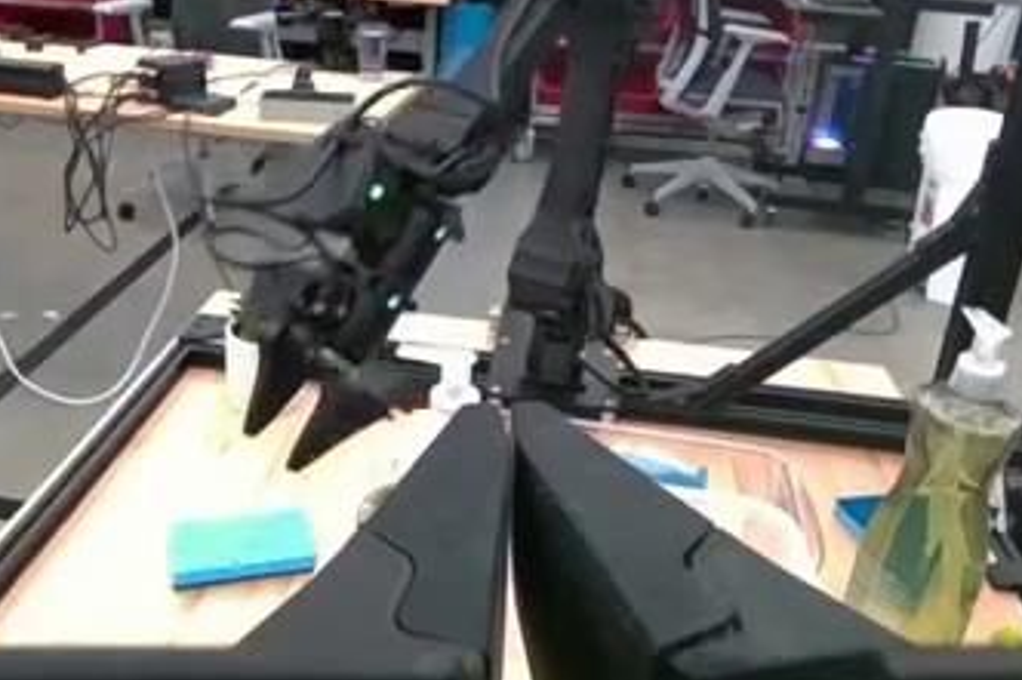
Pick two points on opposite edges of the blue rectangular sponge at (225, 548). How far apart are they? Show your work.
Physical size ~ 10.4 cm
Opposite edges: (169, 556), (313, 538)
Size in the image = sqrt((313 - 169)**2 + (556 - 538)**2) = 145 px
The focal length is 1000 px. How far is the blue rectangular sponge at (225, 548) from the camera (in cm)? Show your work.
Distance from the camera = focal length * physical size / size in the image = 1000 * 10.4 / 145 = 71.7 cm
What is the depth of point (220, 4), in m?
3.52
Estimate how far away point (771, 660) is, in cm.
5.7
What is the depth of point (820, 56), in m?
4.01
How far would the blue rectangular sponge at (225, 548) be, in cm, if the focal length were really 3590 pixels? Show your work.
Distance from the camera = focal length * physical size / size in the image = 3590 * 10.4 / 145 = 257.5 cm
